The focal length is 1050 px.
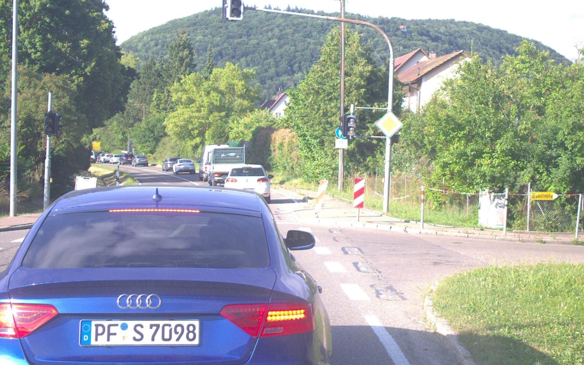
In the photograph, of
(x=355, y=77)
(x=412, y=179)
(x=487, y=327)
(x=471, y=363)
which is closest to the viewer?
(x=471, y=363)

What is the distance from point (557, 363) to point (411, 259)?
967cm

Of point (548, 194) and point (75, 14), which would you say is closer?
point (548, 194)

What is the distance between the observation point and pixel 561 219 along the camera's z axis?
27247mm

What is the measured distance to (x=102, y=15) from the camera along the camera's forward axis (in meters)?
71.1

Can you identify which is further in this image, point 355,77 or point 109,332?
point 355,77

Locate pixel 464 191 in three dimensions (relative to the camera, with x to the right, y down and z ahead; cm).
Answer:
(487, 24, 2975)

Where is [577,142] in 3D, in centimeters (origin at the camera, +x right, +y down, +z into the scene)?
(719, -99, 2647)

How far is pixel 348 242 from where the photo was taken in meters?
21.0

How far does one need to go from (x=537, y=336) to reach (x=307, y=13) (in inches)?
905

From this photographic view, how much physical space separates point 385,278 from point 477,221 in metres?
16.0

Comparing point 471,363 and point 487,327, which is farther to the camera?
point 487,327

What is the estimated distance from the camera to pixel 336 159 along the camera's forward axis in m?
55.8

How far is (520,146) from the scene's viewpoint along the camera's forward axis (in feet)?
88.9

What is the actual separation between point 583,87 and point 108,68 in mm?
48200

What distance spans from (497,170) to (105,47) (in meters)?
48.1

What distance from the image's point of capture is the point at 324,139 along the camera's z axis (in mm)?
56264

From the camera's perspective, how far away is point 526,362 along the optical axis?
26.5 feet

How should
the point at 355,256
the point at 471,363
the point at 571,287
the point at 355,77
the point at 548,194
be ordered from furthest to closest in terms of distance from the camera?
1. the point at 355,77
2. the point at 548,194
3. the point at 355,256
4. the point at 571,287
5. the point at 471,363

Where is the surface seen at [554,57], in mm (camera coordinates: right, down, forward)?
(7191, -3393, 28754)

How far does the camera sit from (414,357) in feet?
27.9

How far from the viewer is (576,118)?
1048 inches

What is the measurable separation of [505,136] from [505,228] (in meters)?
2.42
